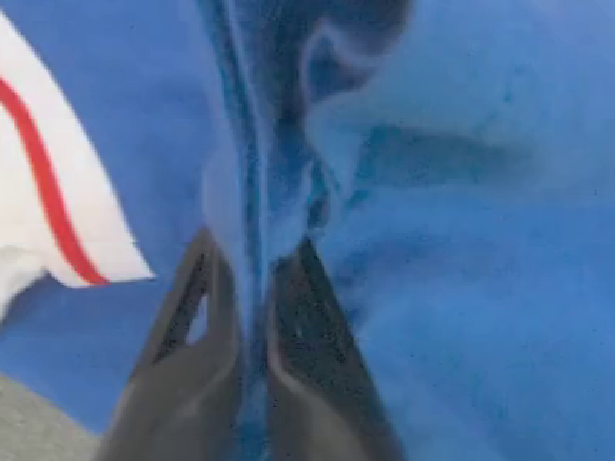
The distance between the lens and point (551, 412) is 0.158 metres.
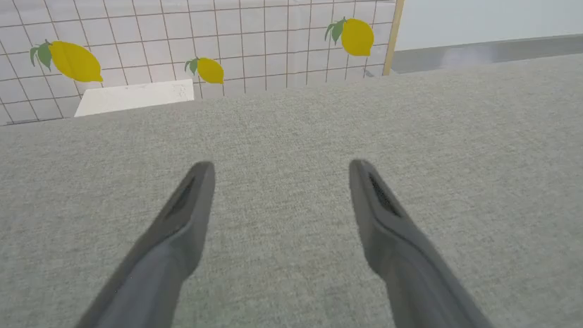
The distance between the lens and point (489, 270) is 0.133 metres.
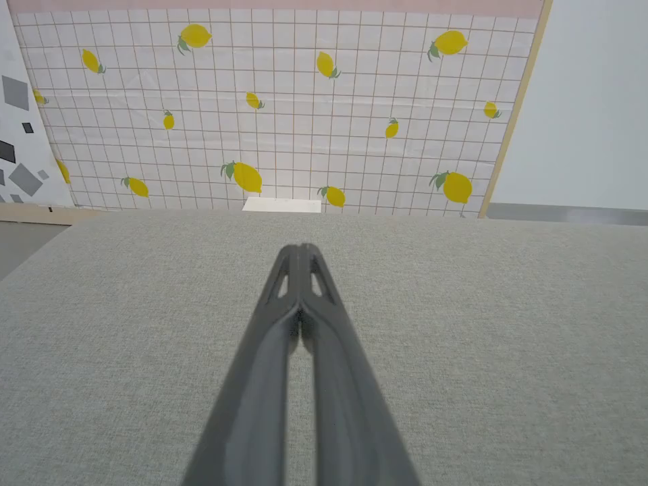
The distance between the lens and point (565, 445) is 0.204 metres.
